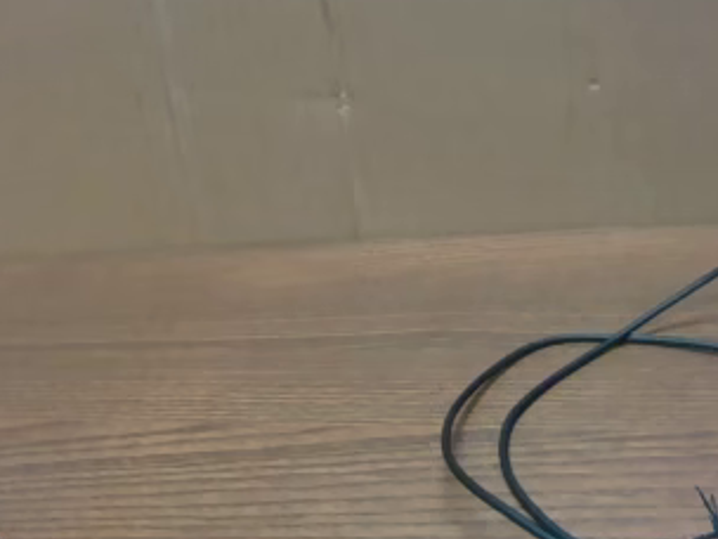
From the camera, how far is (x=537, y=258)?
0.565 meters

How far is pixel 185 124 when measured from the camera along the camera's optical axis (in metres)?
0.639

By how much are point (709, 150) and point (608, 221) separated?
0.088 meters

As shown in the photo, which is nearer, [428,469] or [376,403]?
[428,469]

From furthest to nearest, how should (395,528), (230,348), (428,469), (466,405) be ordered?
(230,348) > (466,405) > (428,469) > (395,528)

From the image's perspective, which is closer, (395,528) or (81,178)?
(395,528)

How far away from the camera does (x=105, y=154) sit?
667 millimetres

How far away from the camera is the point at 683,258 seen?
0.532 metres

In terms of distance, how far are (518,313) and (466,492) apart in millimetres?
167

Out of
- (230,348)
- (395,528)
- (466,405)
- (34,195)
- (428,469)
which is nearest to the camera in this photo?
(395,528)

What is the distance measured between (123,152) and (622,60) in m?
0.410

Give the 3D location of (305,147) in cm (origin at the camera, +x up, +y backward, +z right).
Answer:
(9.9, -62.6, -4.4)

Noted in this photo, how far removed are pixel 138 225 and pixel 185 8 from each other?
0.200 metres

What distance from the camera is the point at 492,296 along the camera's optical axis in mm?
523

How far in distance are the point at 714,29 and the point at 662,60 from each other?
0.038 meters

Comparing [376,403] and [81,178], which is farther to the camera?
[81,178]

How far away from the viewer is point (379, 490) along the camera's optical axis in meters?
0.367

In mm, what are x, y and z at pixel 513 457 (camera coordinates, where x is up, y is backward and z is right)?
(-92, -375, 75)

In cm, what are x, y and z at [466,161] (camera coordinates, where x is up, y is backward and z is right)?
(8.4, -60.2, 8.4)

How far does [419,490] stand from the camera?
0.363m

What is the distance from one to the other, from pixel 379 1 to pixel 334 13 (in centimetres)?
3.6

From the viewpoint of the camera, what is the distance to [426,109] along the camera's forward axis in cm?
59.2

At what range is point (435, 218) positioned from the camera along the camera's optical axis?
24.74 inches
